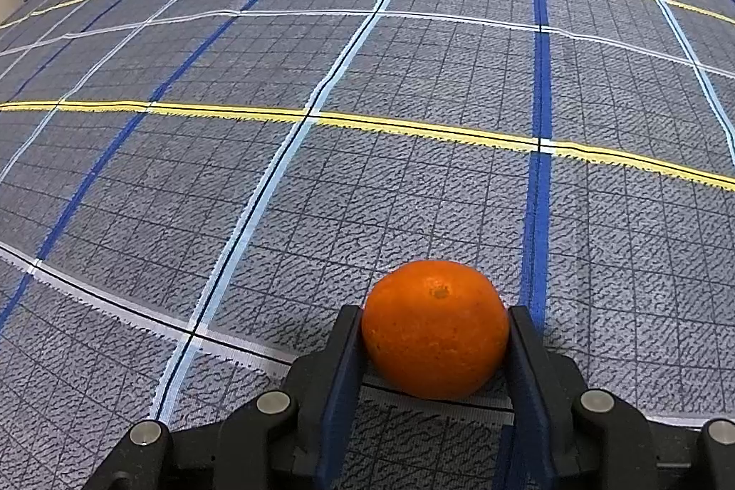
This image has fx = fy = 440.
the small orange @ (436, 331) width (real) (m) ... 0.036
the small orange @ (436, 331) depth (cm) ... 9.6
